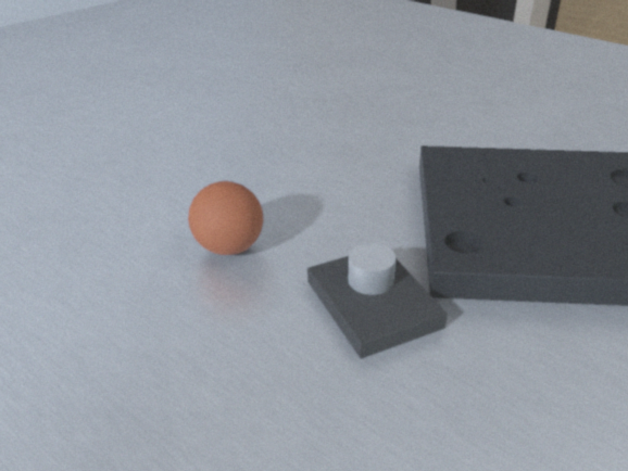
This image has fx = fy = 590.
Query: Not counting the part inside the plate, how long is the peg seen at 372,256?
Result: 14 mm
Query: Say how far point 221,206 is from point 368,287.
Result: 86 mm
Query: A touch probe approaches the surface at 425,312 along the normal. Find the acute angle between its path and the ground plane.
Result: 90°
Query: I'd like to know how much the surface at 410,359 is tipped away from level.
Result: 0°
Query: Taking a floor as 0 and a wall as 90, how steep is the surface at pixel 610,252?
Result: 0°
